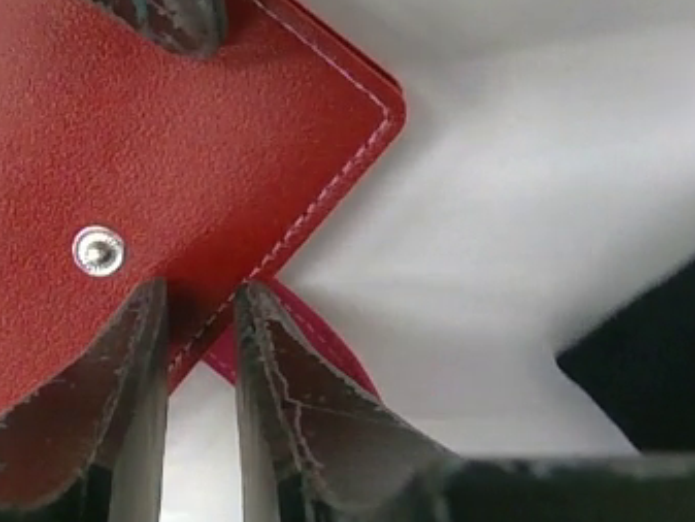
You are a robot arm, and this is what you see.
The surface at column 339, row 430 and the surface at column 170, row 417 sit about 9.3 cm from each other.
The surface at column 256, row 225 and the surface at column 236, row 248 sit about 0.5 cm from each other.
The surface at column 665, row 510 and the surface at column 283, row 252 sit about 11.6 cm from each other.
